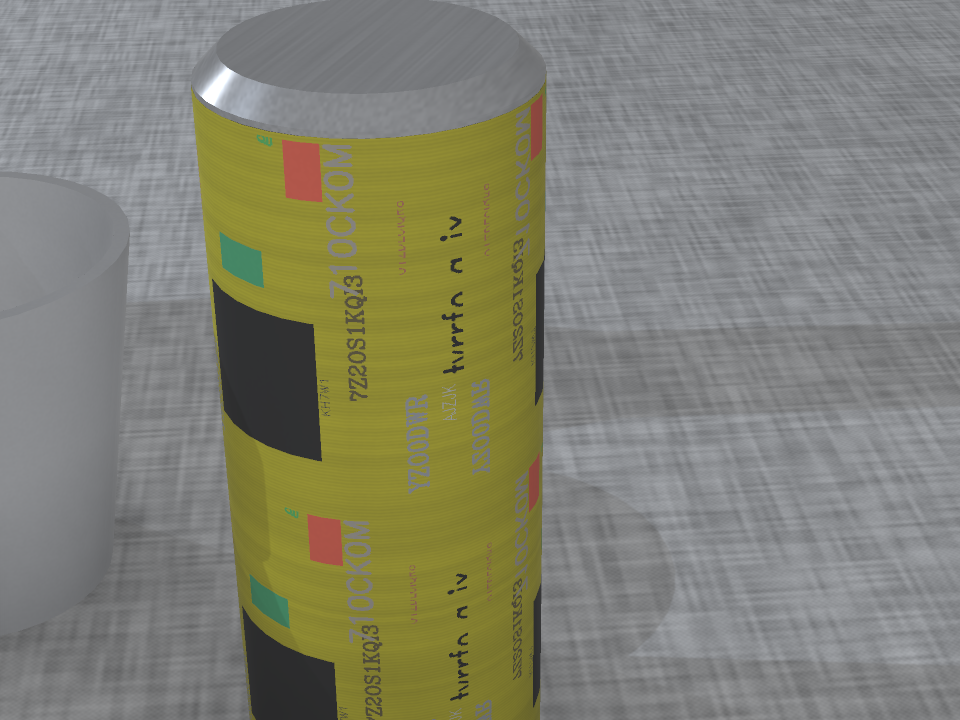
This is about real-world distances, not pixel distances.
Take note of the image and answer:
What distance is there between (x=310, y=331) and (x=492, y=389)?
3.0 cm

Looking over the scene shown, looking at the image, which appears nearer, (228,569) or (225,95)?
(225,95)

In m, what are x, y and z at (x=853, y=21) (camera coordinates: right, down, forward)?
(0.151, -0.137, 0.699)

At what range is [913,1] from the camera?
72.1 centimetres

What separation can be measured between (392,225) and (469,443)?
0.04 meters

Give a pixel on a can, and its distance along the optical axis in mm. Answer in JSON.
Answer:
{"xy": [380, 354], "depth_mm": 253}

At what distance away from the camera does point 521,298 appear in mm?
262

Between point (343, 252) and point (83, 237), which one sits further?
point (83, 237)

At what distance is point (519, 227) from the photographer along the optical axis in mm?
256

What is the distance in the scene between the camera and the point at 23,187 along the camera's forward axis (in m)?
0.37

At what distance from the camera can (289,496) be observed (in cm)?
26.9

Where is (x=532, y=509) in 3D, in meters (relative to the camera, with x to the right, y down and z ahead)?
(0.009, 0.025, 0.286)

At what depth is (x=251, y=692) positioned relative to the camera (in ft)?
0.99

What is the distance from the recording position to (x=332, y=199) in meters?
0.24

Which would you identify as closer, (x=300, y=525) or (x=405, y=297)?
(x=405, y=297)

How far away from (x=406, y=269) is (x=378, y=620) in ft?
0.20

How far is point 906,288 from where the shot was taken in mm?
485

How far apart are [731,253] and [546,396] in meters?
0.10
